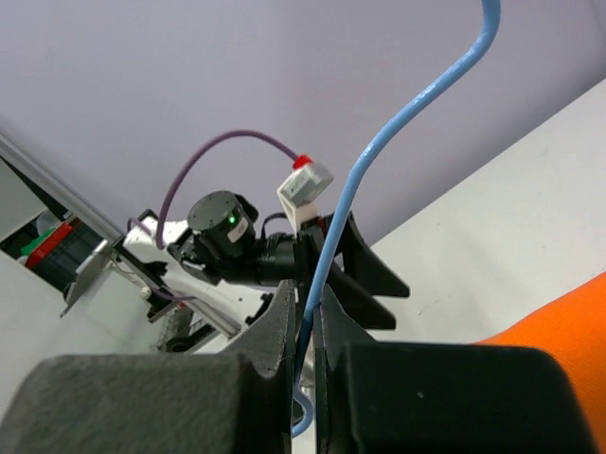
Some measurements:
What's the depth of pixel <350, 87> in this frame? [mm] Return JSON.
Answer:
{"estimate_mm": 741}
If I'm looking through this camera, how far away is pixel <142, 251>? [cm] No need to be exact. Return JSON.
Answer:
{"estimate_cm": 60}
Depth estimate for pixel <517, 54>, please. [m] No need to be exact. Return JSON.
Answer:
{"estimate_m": 0.73}
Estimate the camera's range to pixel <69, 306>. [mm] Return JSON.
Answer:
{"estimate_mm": 1018}
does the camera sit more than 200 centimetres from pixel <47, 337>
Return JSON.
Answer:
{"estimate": true}
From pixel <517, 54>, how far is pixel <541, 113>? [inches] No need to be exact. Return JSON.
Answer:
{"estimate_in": 6}
